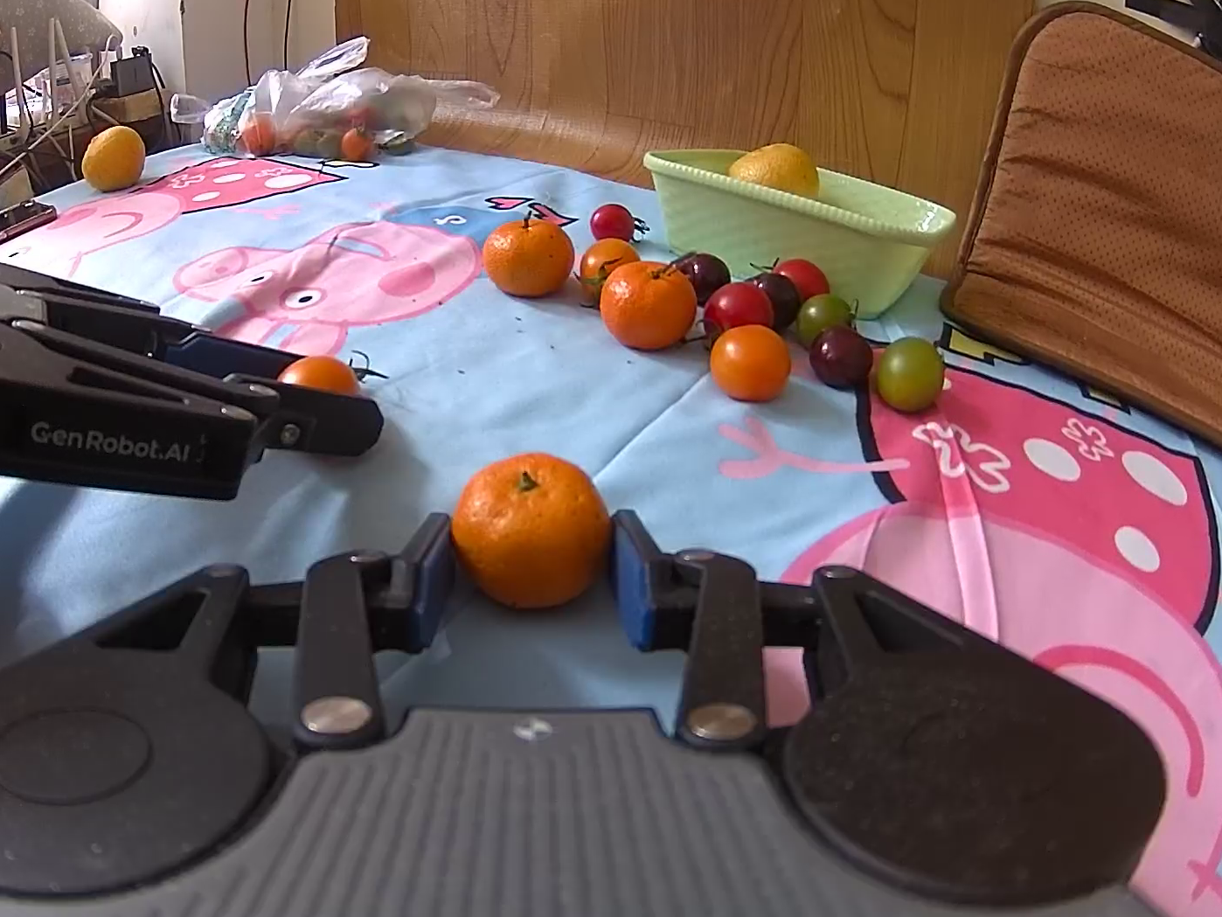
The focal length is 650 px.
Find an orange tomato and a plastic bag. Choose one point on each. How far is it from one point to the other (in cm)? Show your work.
Orange tomato: pixel (750, 360), depth ~ 22.2 cm
Plastic bag: pixel (303, 111), depth ~ 56.0 cm
Gap across the image ~ 38.5 cm
Depth gap = 56.0 - 22.2 = 33.8 cm
Distance = sqrt(gap across the image**2 + depth gap**2) = sqrt(38.5**2 + 33.8**2) = 51.2 cm
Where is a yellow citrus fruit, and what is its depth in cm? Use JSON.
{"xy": [114, 158], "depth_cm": 48.9}
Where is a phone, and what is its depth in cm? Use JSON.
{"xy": [21, 218], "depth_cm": 43.0}
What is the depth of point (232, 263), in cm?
33.7
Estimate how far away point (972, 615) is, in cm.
13.7
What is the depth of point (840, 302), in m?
0.26
